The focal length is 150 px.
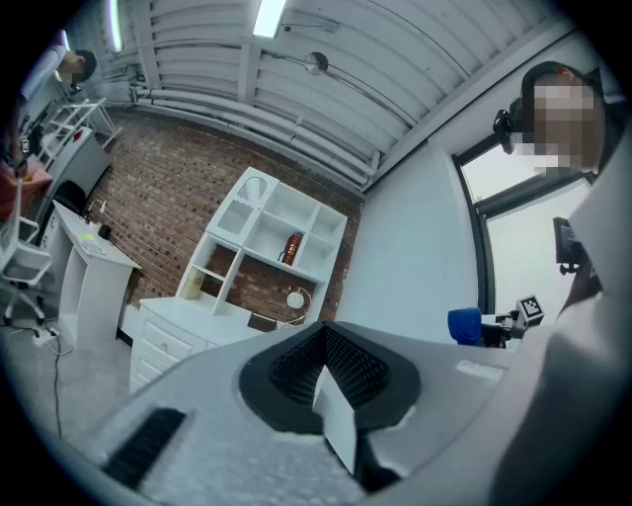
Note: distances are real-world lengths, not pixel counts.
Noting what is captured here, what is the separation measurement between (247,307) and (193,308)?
0.48 metres

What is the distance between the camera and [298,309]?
1340mm

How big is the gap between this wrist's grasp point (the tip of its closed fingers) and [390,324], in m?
0.98

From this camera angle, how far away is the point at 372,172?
1.52m

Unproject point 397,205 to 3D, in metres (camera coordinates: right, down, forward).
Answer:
(0.731, -0.424, 1.300)

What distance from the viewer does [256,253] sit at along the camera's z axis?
40.28 inches

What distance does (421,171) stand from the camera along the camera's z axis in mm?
1131

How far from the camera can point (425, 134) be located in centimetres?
107.7

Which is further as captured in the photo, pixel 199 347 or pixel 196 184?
pixel 196 184

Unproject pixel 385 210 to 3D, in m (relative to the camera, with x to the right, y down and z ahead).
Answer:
(0.674, -0.412, 1.452)

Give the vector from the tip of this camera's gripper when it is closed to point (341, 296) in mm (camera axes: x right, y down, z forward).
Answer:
(210, 450, 1425)

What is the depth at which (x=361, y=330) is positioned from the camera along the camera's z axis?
0.297ft

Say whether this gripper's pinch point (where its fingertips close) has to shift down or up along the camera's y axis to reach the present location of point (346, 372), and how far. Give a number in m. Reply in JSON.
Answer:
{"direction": "down", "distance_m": 0.025}

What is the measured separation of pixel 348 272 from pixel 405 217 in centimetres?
81.7

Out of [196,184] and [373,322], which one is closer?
[373,322]

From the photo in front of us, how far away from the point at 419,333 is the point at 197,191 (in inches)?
83.62

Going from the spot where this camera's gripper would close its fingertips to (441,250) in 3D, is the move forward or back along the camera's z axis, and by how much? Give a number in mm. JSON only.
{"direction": "forward", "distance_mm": 625}

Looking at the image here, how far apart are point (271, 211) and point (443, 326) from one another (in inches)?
60.76

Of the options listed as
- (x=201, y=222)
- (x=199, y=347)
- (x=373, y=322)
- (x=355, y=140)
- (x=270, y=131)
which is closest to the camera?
(x=199, y=347)

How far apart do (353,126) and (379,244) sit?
1.40m

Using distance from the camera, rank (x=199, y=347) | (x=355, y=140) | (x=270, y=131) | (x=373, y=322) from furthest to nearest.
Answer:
(x=355, y=140) > (x=270, y=131) > (x=373, y=322) > (x=199, y=347)

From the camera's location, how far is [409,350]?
6.2 centimetres

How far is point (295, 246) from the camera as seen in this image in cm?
119.1

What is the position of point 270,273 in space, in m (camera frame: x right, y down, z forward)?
(-0.463, 0.218, 1.320)

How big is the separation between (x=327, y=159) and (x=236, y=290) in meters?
1.62

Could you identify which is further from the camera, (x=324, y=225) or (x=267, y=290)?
(x=324, y=225)

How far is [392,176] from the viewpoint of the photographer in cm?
157.3
